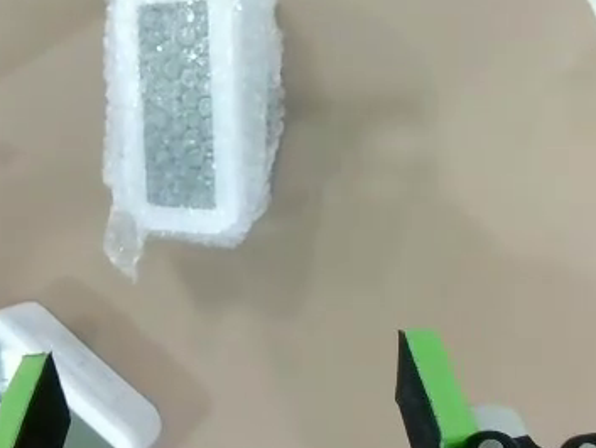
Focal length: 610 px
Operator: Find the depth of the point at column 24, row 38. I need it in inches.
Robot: 15.1
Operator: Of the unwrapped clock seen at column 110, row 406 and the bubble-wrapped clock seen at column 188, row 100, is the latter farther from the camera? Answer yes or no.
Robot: no
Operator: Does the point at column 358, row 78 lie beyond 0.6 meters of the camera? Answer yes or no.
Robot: no
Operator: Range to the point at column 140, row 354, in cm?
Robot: 39.2
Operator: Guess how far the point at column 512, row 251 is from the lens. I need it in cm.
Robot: 34.9
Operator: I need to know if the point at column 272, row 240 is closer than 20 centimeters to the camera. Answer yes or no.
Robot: no
